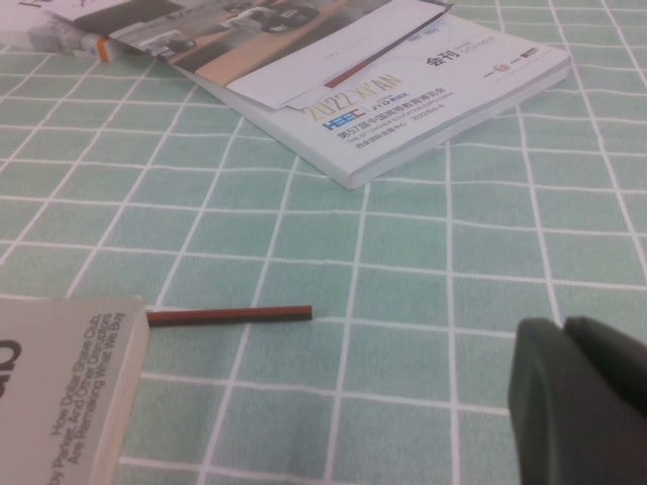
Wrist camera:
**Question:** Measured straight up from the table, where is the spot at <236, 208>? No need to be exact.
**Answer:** 0.00 meters

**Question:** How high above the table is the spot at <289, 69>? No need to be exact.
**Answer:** 0.02 meters

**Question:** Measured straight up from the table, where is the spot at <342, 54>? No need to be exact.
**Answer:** 0.02 meters

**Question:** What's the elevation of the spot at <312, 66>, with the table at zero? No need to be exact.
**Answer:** 0.02 meters

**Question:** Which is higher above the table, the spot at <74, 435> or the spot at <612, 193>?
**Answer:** The spot at <74, 435>

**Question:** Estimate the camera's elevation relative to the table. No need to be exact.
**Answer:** 0.22 meters

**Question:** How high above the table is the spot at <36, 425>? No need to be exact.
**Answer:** 0.02 meters

